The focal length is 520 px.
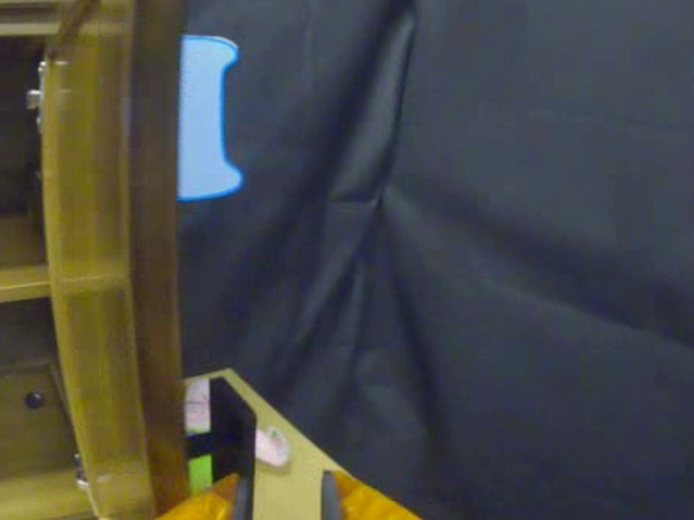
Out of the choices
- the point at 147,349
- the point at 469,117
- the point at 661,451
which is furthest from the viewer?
the point at 469,117

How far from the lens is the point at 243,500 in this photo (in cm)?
12.0

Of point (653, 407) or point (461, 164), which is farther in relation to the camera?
point (461, 164)

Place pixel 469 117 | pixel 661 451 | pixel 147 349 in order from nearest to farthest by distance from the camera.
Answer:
pixel 147 349, pixel 661 451, pixel 469 117

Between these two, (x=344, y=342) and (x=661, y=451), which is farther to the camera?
(x=344, y=342)

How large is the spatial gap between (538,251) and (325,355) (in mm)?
462

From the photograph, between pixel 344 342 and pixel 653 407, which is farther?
pixel 344 342

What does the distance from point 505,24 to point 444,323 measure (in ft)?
1.845

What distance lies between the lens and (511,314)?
73.0 cm

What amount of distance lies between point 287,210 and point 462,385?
0.429m

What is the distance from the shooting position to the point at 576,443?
64.6 cm

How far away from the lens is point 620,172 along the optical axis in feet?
1.983

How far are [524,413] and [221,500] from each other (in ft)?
2.264

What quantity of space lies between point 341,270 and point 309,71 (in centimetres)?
39.4

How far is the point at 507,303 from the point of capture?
2.417 feet

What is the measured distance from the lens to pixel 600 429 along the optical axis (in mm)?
622

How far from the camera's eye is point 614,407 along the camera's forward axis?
0.611 metres

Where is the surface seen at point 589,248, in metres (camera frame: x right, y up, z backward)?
(0.337, 0.020, -0.644)

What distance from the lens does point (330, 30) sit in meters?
0.759

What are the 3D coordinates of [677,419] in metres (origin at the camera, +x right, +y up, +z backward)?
(0.454, -0.234, -0.544)

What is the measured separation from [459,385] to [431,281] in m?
0.199

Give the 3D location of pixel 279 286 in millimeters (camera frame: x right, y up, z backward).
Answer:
(-112, -50, -841)

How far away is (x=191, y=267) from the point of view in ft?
2.382
